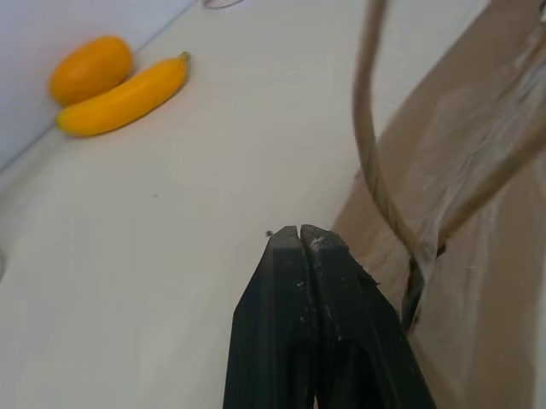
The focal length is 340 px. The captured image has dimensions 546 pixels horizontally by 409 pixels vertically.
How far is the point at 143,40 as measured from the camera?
483 millimetres

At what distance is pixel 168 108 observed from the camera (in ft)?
1.190

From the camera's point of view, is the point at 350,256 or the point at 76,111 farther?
the point at 76,111

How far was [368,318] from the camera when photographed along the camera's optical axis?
0.060 metres

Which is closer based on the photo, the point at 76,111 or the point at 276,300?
the point at 276,300

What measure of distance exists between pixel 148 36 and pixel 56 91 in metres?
0.168

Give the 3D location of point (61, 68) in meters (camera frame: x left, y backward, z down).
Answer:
(0.246, -0.387, -0.160)

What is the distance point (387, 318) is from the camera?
0.062m

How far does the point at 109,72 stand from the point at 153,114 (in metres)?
0.099

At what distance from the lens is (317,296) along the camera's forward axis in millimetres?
65

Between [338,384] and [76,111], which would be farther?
[76,111]

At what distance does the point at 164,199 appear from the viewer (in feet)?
0.907

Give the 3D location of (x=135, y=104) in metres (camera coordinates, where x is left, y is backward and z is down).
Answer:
(0.147, -0.357, -0.109)

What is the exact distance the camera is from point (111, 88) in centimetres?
40.9

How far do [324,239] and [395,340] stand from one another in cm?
2.8

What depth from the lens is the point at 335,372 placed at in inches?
2.25

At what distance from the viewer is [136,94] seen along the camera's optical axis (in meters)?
0.355

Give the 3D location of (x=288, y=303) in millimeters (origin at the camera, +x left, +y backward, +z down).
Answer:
(-3, -62, 18)

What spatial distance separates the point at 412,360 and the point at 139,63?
49.0cm

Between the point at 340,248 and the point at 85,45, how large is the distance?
45.4 centimetres

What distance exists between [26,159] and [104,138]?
0.118 metres
